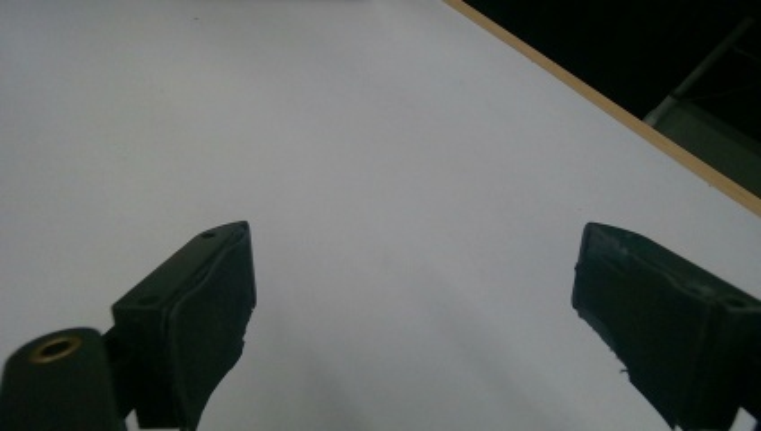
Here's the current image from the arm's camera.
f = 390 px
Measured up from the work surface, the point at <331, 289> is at 0.000 metres.
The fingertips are 0.063 metres off the work surface.
